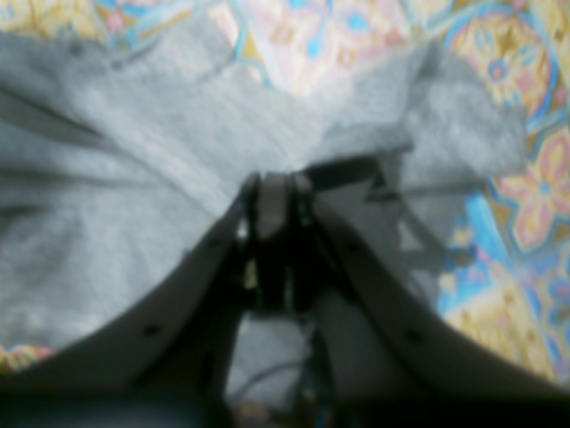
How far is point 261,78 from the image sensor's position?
205mm

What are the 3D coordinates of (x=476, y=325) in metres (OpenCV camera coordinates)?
(0.137, 0.080, 0.233)

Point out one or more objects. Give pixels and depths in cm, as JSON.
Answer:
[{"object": "T-shirt", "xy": [80, 149], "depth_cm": 17.9}]

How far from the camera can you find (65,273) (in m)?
0.183

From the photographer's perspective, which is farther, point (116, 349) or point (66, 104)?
point (66, 104)

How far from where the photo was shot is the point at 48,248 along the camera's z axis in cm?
18.2

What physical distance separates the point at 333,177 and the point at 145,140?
0.110 m

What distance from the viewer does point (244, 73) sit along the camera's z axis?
0.204 meters

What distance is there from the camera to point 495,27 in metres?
0.222

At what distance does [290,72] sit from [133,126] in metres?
0.102

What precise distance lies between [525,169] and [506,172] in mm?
15

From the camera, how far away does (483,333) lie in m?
0.233

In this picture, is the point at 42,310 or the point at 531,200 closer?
the point at 42,310

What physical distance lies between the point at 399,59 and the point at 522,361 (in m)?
0.233

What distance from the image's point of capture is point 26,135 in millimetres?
175

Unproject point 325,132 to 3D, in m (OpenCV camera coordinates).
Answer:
(0.023, -0.048, 0.191)

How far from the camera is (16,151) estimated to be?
0.174 meters

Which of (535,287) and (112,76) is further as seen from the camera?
(535,287)
